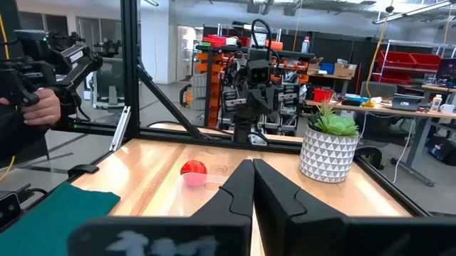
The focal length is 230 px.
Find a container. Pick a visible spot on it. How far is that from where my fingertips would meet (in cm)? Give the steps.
Where the fingertips would meet: at (251, 169), depth ≈ 10.9 cm
Container: at (322, 94), depth ≈ 228.8 cm
Forward = object depth - fingertip depth = 228.8 - 10.9 = 217.9 cm
Right of the fingertips ≈ 91.3 cm
Down from the fingertips ≈ -36.5 cm
Total distance = sqrt(forward^2 + right^2 + down^2) = sqrt(217.9^2 + 91.3^2 + (-36.5)^2) = 239.1 cm
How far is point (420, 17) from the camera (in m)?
3.920
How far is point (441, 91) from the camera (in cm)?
314.2
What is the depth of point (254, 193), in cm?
7.3
